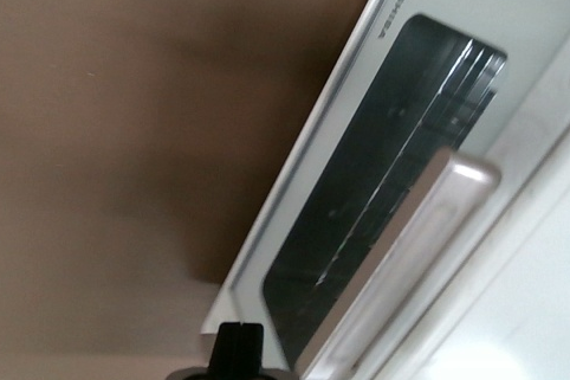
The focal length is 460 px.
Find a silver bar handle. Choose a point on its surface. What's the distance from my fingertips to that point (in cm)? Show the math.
Where the fingertips would meet: at (247, 341), depth ≈ 15.5 cm
Silver bar handle: at (413, 243), depth ≈ 19.0 cm
Forward = object depth - fingertip depth = 19.0 - 15.5 = 3.5 cm
Right of the fingertips ≈ 6.7 cm
Down from the fingertips ≈ -2.9 cm
Total distance = √(forward² + right² + down²) = √(3.5² + 6.7² + (-2.9)²) = 8.1 cm
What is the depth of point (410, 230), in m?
0.187
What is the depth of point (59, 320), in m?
0.401
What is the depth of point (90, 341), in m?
0.427
